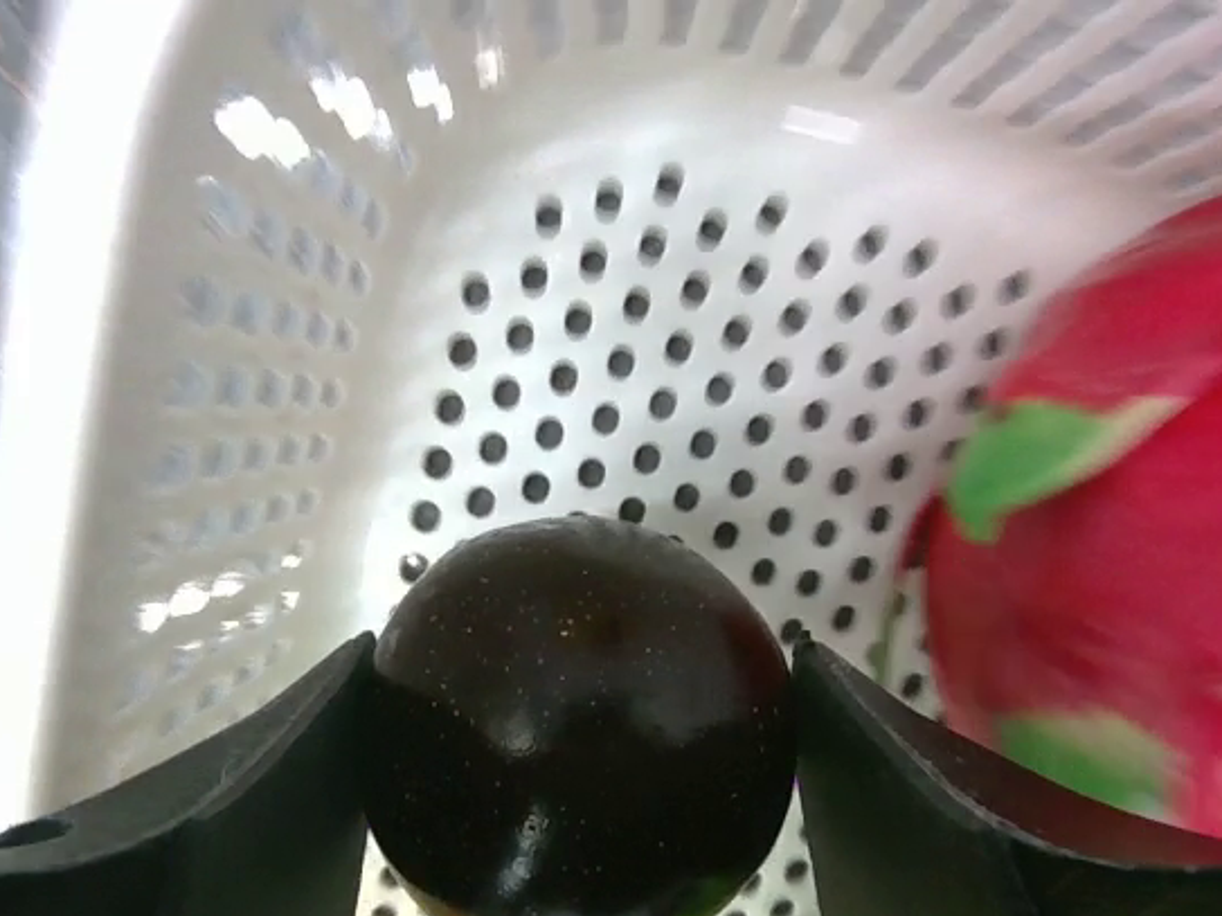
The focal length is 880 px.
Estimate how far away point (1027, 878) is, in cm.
6.3
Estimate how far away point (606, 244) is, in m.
0.175
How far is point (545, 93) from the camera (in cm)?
15.8
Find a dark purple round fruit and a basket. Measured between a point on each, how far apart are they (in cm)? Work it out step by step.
Dark purple round fruit: pixel (583, 732), depth ≈ 11.1 cm
Basket: pixel (383, 282), depth ≈ 16.9 cm
Difference in the image plane ≈ 8.4 cm
Depth difference = 16.9 − 11.1 = 5.8 cm
Total distance = √(difference in the image plane² + depth difference²) = √(8.4² + 5.8²) = 10.2 cm
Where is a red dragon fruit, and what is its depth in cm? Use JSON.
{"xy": [1117, 545], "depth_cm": 11.4}
